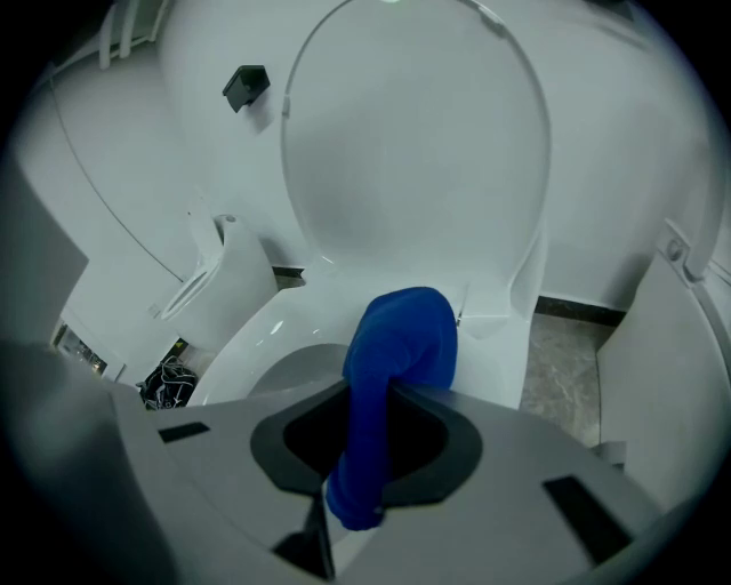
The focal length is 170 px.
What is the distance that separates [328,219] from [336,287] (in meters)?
0.111

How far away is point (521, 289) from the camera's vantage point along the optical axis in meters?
0.152

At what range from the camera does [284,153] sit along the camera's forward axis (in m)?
0.223

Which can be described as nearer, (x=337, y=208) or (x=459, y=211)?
(x=459, y=211)

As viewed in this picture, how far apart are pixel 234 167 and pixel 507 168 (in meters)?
1.187

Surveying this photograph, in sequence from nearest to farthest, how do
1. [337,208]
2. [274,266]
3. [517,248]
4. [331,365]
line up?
[517,248] → [331,365] → [337,208] → [274,266]

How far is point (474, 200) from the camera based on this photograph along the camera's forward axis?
140 mm

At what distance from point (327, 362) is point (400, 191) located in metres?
0.230

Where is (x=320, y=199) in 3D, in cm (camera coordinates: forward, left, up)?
(24.3, 7.5, 14.4)

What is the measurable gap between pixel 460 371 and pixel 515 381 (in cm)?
6.9

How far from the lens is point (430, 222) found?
17.8cm

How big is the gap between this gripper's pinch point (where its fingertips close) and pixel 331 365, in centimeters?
12.1

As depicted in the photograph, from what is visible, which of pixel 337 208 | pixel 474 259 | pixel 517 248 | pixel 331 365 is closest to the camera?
pixel 517 248

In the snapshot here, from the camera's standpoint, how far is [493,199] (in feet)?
0.424

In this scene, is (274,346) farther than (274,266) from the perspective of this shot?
No

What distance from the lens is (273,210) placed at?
80.9cm

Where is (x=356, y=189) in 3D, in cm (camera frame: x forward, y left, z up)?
(20.4, 1.5, 13.4)

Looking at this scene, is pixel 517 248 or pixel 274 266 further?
pixel 274 266

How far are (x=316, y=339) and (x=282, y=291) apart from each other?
102 millimetres

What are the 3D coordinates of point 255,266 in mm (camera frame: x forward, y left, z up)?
(798, 592, 131)

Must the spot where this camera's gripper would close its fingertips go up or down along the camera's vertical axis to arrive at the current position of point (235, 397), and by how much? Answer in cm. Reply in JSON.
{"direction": "down", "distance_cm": 9.3}

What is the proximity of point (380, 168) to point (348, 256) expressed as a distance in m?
0.140

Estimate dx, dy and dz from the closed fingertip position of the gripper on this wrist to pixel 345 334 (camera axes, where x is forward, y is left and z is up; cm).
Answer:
(10.7, 2.2, -0.1)

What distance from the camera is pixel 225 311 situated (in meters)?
0.674

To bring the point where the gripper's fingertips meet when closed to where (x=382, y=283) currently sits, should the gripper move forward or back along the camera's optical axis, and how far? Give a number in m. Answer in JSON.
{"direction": "forward", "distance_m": 0.126}

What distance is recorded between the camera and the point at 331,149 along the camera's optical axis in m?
0.187

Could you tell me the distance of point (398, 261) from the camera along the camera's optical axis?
0.228 m
